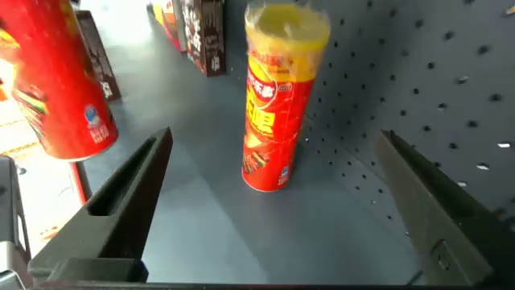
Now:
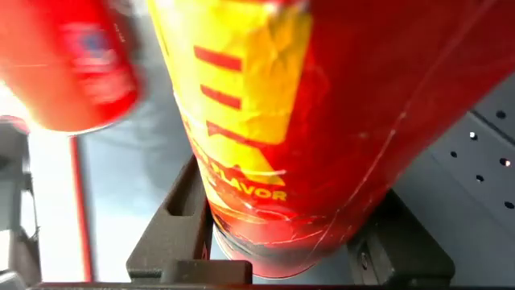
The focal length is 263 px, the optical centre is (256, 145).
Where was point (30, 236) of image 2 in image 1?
[23, 247]
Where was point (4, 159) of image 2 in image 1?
[2, 188]
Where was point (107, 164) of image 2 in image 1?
[99, 177]
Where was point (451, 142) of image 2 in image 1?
[320, 146]
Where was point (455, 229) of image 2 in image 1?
[324, 196]
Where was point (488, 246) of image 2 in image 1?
[341, 203]
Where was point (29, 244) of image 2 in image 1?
[21, 251]
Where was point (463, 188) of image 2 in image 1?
[330, 173]
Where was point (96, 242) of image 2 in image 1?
hidden
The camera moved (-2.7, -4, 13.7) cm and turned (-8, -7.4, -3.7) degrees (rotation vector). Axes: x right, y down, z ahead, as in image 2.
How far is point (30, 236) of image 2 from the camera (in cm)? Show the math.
Match in image 1: (23, 247)
Lens distortion: small
Without the rotation = (23, 247) rotated by (8, 7.4, 3.7) degrees = (81, 187)
Disparity in x = 81 - 30 = 51 px
Pixels from centre = 81 - 256 = -175 px
Depth = (focal length · move right - pixels from centre · move ahead) / disparity = (263 · (-2.7) - (-175) · 13.7) / 51 = (-710.1 - (-2397.5)) / 51 = 1687.4 / 51 = 33.1 cm
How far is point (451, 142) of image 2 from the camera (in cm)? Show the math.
Match in image 1: (320, 146)
Lens distortion: small
Without the rotation = (320, 146) rotated by (8, 7.4, 3.7) degrees = (359, 114)
Disparity in x = 359 - 451 = -92 px
Pixels from centre = 359 - 256 = 103 px
Depth = (focal length · move right - pixels from centre · move ahead) / disparity = (263 · (-2.7) - 103 · 13.7) / (-92) = (-710.1 - 1411.1) / (-92) = -2121.2 / (-92) = 23.1 cm
